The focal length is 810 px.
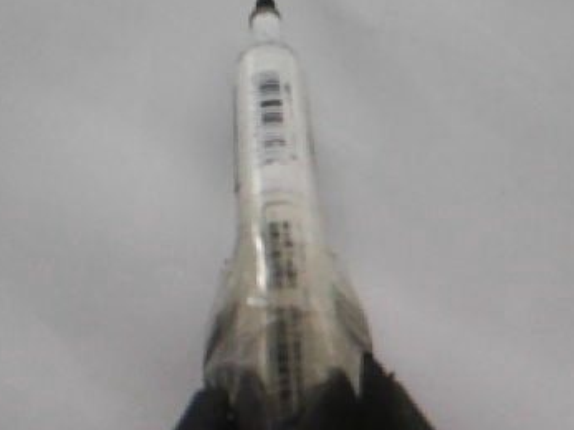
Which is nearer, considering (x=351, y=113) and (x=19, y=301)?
(x=351, y=113)

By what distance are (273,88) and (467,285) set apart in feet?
0.283

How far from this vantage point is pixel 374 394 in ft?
0.349

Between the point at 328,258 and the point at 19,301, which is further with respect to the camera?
the point at 19,301

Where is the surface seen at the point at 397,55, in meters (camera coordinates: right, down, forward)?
(0.029, -0.042, 0.215)

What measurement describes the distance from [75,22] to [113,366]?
4.78 inches

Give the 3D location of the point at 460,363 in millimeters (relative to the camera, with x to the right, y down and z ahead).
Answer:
(50, 43, 234)

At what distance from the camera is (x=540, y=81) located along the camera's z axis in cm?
20.2

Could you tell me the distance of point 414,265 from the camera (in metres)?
0.231

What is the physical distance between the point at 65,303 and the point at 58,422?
0.054 m

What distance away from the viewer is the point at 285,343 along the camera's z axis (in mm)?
119

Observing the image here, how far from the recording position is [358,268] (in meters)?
0.239

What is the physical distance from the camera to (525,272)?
0.715ft

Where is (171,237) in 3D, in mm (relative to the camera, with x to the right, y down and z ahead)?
(-38, 7, 266)

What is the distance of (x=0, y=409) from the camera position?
1.080ft

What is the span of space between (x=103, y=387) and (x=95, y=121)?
0.101m

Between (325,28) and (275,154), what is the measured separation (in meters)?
0.077

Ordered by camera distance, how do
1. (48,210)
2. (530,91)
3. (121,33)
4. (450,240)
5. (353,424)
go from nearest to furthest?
(353,424) < (530,91) < (450,240) < (121,33) < (48,210)

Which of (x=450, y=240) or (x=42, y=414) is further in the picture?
(x=42, y=414)

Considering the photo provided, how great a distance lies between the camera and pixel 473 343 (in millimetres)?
231

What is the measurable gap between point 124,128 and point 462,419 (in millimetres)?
137

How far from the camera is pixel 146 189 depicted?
26.4 cm

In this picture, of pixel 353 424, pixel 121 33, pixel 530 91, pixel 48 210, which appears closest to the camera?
pixel 353 424
